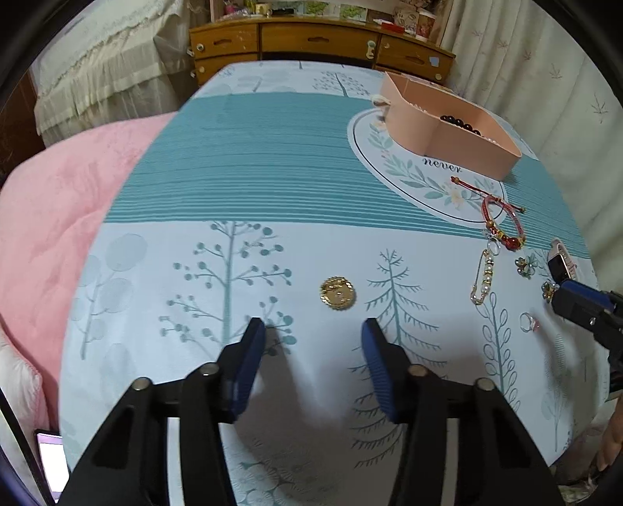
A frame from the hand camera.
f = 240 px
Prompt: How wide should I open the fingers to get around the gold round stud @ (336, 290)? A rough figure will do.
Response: 21 mm

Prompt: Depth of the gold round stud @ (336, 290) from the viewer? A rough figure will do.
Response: 141 mm

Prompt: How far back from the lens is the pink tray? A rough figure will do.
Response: 192 mm

